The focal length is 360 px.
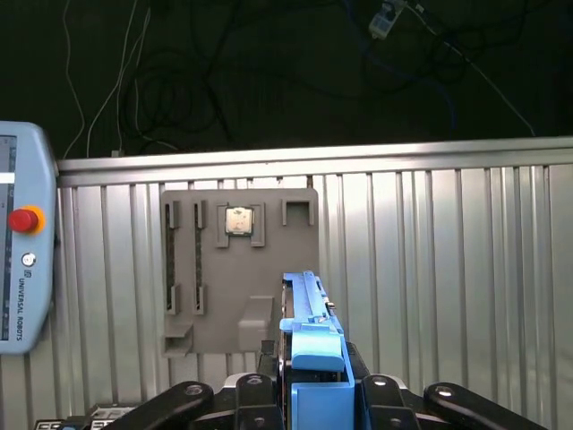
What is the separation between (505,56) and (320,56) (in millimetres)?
697

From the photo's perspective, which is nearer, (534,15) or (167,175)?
(167,175)

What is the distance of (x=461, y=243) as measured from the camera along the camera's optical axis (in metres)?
0.478

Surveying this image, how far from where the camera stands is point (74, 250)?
18.84 inches

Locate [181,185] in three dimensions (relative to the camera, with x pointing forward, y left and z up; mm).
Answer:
(474, 141, 46)

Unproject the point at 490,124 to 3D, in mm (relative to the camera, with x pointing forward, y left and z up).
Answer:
(1323, -768, 361)

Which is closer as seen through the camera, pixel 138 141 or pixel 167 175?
pixel 167 175

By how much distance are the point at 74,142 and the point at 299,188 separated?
121.0 cm

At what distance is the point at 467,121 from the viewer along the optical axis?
52.09 inches

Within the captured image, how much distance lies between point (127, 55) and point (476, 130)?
4.412 ft

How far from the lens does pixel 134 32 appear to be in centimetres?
131.7

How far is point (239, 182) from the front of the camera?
1.555 ft

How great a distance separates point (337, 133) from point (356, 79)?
212 mm

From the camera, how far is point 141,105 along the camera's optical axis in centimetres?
132.1

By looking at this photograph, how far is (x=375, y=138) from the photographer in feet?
4.346

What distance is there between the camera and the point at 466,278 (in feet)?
1.570

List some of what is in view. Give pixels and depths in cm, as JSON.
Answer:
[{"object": "disk", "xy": [306, 309], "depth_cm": 17.3}]

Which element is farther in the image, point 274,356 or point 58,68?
point 58,68
